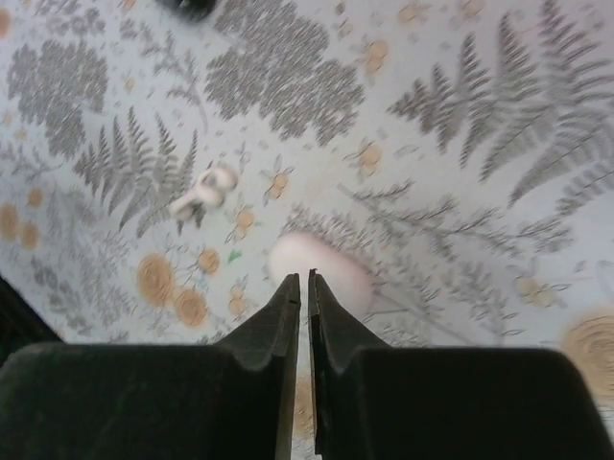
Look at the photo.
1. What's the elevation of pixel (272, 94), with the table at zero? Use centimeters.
Relative to the table, the height of pixel (272, 94) is 0.0 cm.
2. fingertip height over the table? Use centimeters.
To bring its tips level with the table, the hand must descend 8.0 cm.
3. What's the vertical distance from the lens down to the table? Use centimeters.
The lens's height over the table is 21.3 cm.
